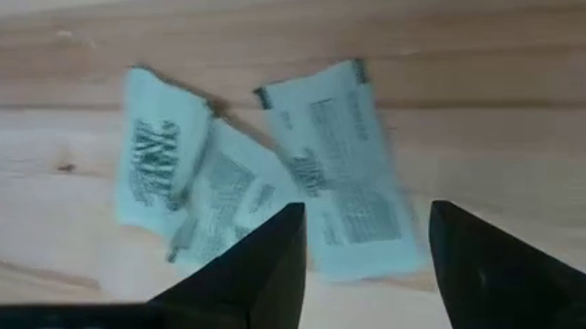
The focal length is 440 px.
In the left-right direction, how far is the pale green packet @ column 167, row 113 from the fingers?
Left by 6.2 centimetres
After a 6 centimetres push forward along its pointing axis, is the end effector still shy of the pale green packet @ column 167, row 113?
No
